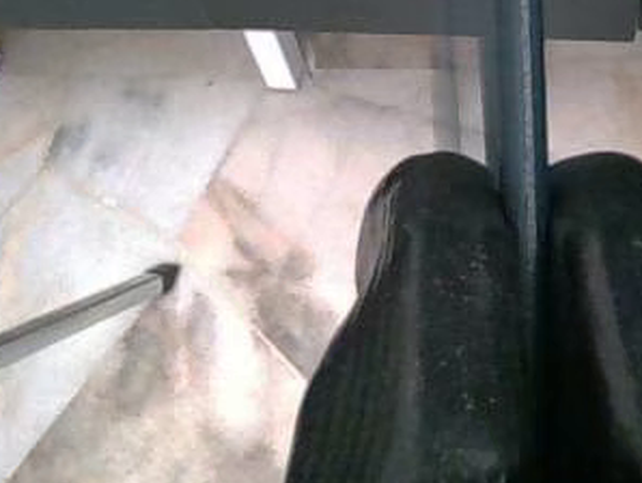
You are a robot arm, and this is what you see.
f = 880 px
Between the surface at [425, 171] and the surface at [186, 188], the object deeper in the scene is the surface at [186, 188].
The depth at the surface at [216, 453] is 83.3 cm.
Of the two, the surface at [479, 188] and the surface at [212, 201], the one nearest the camera is the surface at [479, 188].
The surface at [416, 292] appears at a camera distance of 6.8 cm.
The camera is separated from the surface at [550, 236] by 7.7 cm.
